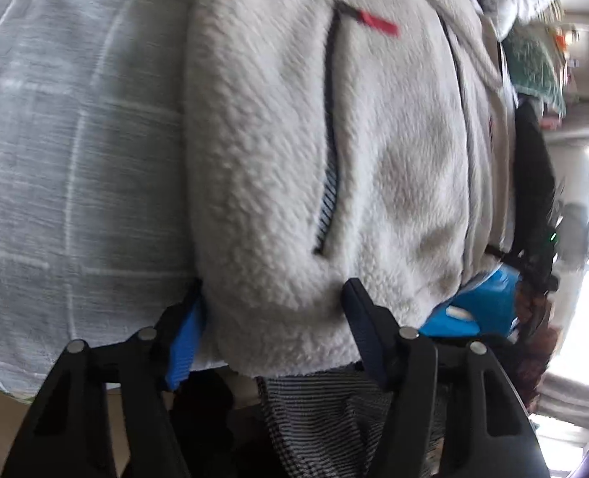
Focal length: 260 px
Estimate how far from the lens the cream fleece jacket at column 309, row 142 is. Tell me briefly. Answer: From the lens, the cream fleece jacket at column 309, row 142 is about 10.4 centimeters away.
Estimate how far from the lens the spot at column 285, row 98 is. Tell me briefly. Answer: From the lens, the spot at column 285, row 98 is about 9.4 centimeters away.
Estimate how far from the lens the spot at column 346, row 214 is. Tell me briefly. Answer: From the lens, the spot at column 346, row 214 is about 11.9 centimeters away.
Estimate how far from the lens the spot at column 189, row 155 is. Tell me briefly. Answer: From the lens, the spot at column 189, row 155 is about 9.0 centimeters away.
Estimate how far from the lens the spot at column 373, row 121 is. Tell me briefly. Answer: From the lens, the spot at column 373, row 121 is about 13.0 centimeters away.
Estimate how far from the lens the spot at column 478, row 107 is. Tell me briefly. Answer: From the lens, the spot at column 478, row 107 is about 26.9 centimeters away.
